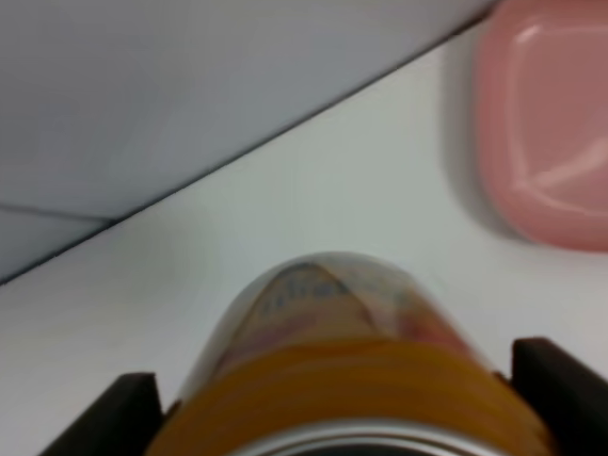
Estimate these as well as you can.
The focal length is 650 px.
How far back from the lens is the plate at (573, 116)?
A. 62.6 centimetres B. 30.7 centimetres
B
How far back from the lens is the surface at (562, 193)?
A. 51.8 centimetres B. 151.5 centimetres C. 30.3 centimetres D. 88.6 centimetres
C
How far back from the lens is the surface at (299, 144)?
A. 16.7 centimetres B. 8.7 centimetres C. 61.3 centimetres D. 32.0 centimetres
D
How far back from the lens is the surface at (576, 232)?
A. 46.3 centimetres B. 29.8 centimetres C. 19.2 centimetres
B
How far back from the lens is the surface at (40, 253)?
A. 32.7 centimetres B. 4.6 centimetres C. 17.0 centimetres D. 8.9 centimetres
A
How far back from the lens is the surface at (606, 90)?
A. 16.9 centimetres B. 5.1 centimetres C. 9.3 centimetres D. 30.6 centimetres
D
